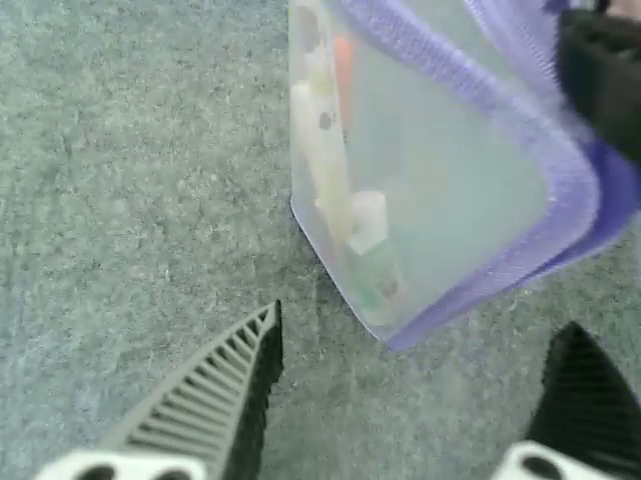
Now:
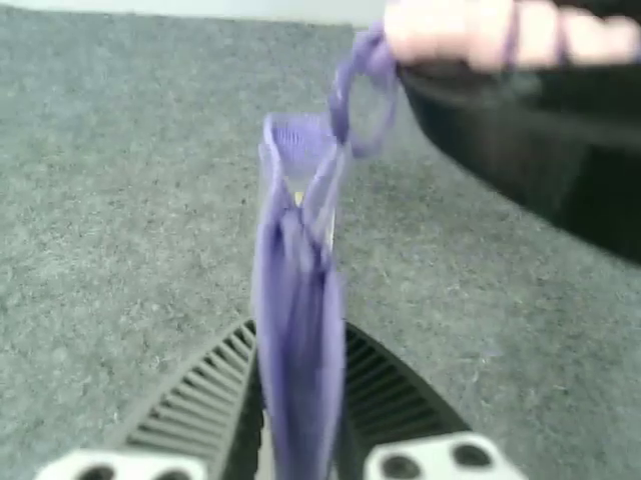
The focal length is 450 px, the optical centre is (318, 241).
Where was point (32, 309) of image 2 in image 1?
[96, 156]
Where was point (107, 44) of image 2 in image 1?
out of view
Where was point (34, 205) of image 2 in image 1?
[102, 49]
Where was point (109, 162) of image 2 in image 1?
[181, 16]
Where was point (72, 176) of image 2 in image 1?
[143, 25]
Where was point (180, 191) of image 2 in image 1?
[251, 62]
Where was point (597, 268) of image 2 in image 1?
out of view
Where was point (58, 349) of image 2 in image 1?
[118, 200]
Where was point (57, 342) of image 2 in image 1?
[117, 193]
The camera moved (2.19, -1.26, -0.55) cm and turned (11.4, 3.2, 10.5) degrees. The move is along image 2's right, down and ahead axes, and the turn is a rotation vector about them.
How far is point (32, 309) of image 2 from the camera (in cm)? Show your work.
Match in image 1: (96, 156)
Lens distortion: small
Corrected for the turn = (96, 156) rotated by (-11.4, -3.2, -10.5) degrees = (62, 290)
Shift in x = 62 - 32 = 30 px
Pixels from centre = 62 - 318 = -256 px
Depth = (focal length · move right - pixels from centre · move ahead) / shift = (450 · 2.19 - (-256) · (-0.55)) / 30 = (985.5 - 140.8) / 30 = 844.7 / 30 = 28.2 cm
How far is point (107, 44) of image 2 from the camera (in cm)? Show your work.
Match in image 1: out of view, so can't triangulate
Estimated depth ≈ 40.0 cm
